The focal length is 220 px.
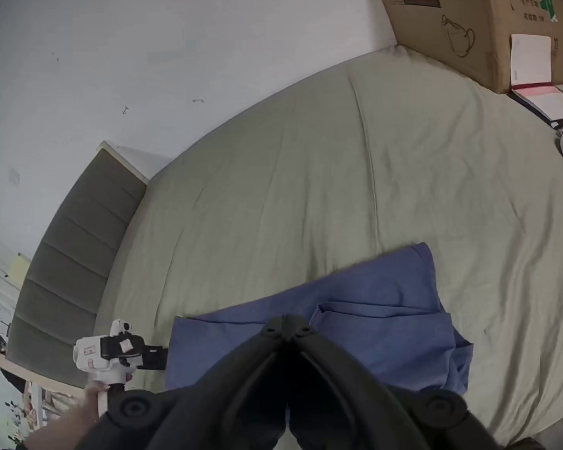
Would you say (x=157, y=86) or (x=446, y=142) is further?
(x=157, y=86)

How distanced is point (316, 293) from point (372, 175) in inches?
8.72

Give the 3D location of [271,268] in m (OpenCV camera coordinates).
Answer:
(-0.017, 0.072, 0.359)

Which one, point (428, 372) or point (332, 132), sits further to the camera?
point (332, 132)

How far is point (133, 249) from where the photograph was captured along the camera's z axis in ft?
2.407

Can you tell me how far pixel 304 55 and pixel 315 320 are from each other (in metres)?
0.966

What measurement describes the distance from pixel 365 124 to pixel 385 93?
15.9 centimetres

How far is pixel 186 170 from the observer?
2.825 ft

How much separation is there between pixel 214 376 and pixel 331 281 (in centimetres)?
24.9

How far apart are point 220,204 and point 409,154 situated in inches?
17.56

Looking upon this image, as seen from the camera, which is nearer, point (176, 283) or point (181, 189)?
point (176, 283)

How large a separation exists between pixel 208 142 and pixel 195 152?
0.078m

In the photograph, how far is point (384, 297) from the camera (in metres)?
0.242

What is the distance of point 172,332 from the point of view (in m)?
0.381

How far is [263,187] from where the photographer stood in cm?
49.3

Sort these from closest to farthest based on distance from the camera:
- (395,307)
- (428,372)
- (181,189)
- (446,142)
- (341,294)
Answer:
(428,372), (395,307), (341,294), (446,142), (181,189)

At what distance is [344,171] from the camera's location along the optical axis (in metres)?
0.396

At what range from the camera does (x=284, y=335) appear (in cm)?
8.8

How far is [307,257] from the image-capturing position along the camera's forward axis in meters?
0.337

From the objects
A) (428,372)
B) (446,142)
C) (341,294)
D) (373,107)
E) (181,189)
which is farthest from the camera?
(181,189)

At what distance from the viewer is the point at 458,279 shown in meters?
0.208

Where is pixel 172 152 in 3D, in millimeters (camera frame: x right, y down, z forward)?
(-600, -402, 1083)

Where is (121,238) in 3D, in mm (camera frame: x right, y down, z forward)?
(-785, 66, 902)
